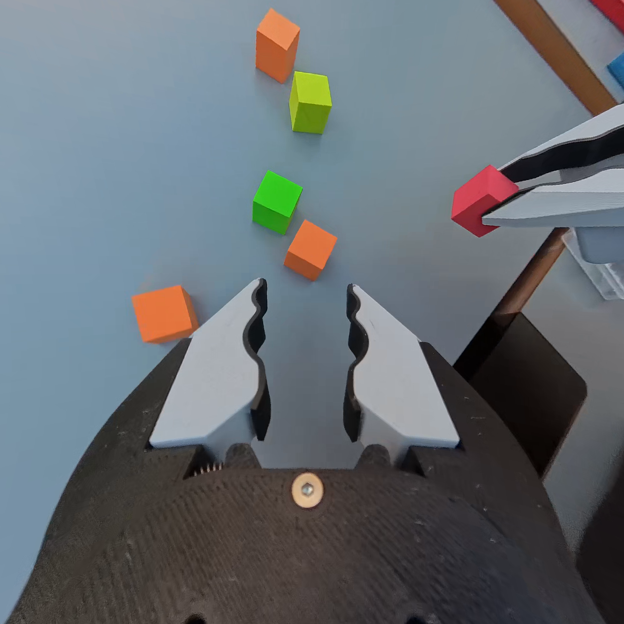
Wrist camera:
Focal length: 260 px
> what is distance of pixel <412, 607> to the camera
The depth is 0.038 m.
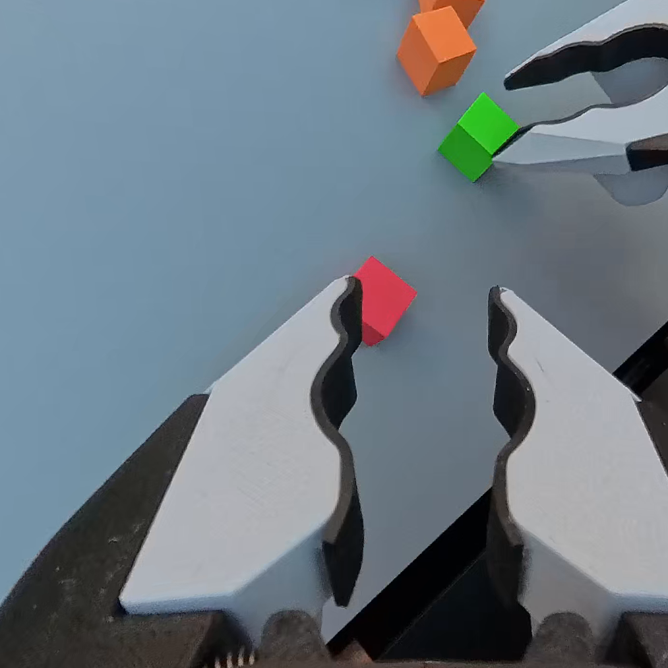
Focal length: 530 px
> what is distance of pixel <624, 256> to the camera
The depth is 0.283 m.
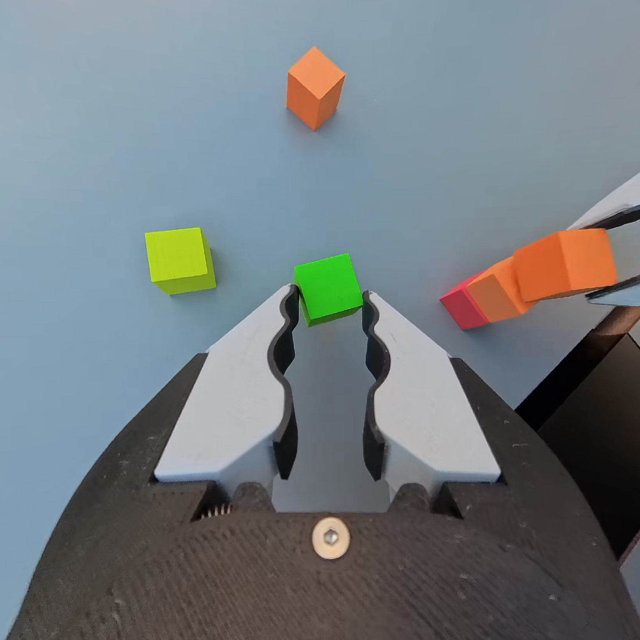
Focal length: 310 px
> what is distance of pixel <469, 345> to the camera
The depth is 0.198 m.
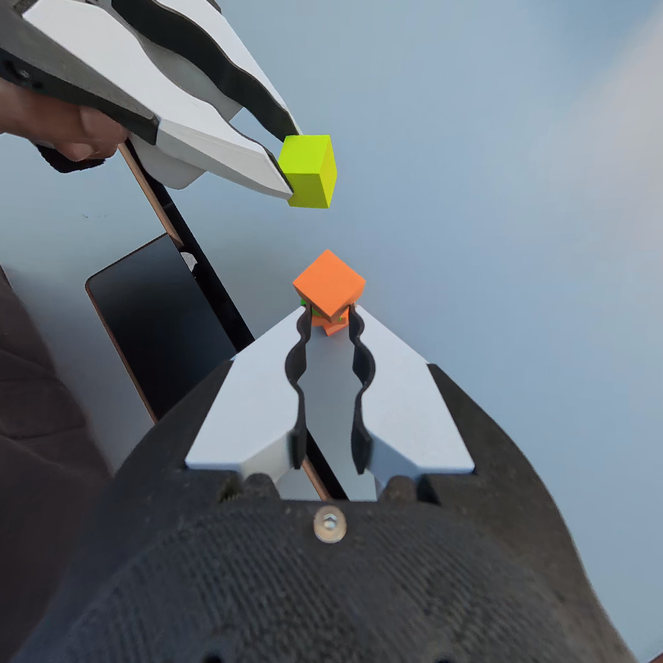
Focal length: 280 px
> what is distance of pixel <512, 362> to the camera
The depth is 0.252 m.
